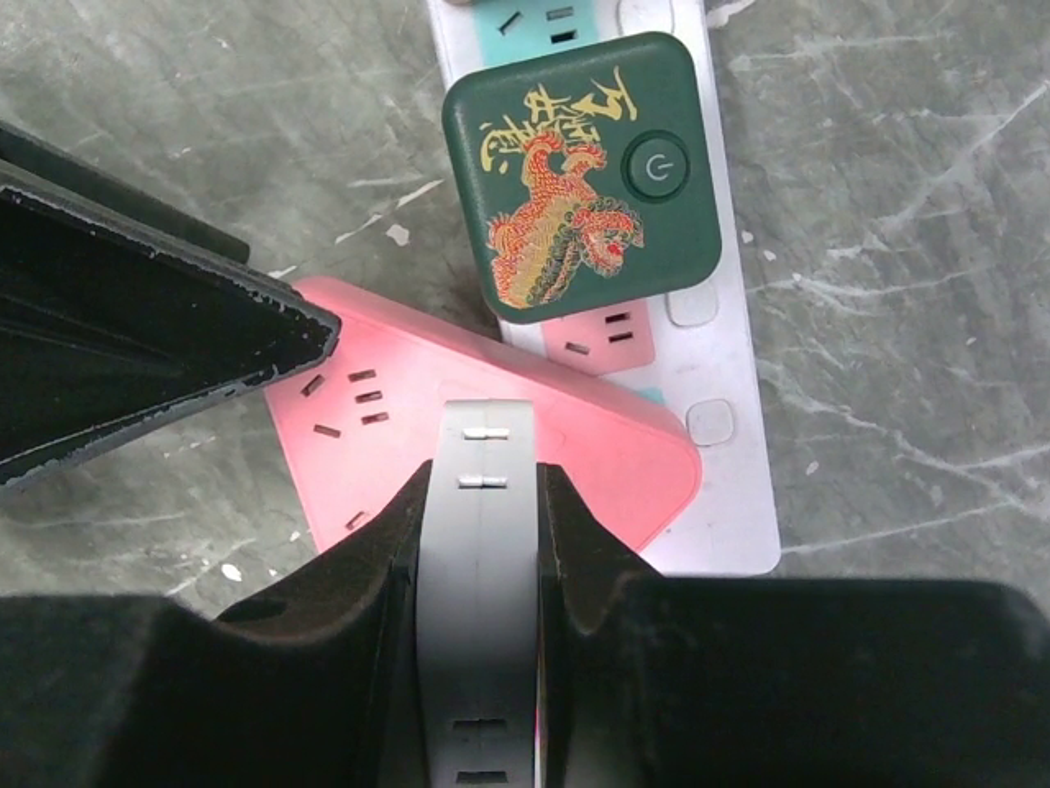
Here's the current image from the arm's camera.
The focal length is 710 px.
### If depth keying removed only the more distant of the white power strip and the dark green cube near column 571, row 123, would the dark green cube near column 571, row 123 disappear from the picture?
no

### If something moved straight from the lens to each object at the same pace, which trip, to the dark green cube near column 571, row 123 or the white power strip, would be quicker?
the dark green cube

